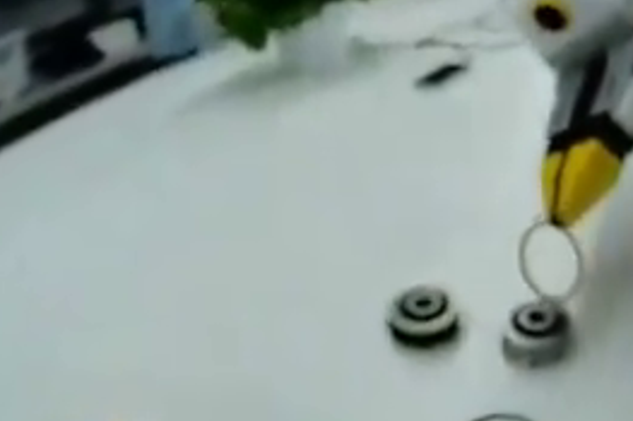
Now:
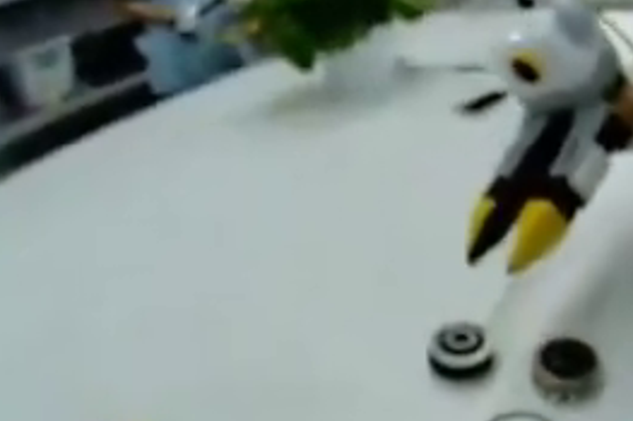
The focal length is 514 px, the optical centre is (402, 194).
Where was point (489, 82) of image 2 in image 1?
[445, 56]
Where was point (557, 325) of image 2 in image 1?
[526, 286]
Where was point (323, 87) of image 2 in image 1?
[279, 66]
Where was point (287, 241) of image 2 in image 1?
[241, 219]
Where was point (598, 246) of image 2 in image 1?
hidden
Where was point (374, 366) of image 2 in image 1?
[334, 340]
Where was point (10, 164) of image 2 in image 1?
out of view
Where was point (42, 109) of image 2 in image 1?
out of view
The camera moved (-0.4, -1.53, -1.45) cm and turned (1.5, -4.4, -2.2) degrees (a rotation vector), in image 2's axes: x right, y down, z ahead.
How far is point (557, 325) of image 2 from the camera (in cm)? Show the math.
In image 1: (526, 286)
Lens distortion: too large to triangulate
Depth by eye ≈ 33.9 cm
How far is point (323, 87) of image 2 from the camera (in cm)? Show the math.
In image 1: (279, 66)
Lens distortion: small
Corrected for the turn = (279, 66) rotated by (-1.5, 4.4, 2.2) degrees = (325, 78)
Disparity in y = 78 - 87 = -9 px, too small to triangulate
Depth by eye ≈ 106.7 cm
